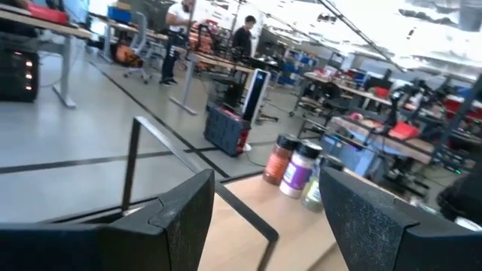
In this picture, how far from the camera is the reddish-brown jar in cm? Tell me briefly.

Relative to the camera, the reddish-brown jar sits at a depth of 48.0 cm.

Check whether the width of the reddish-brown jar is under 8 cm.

yes

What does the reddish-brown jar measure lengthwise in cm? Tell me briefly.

The longest visible dimension of the reddish-brown jar is 10.8 cm.

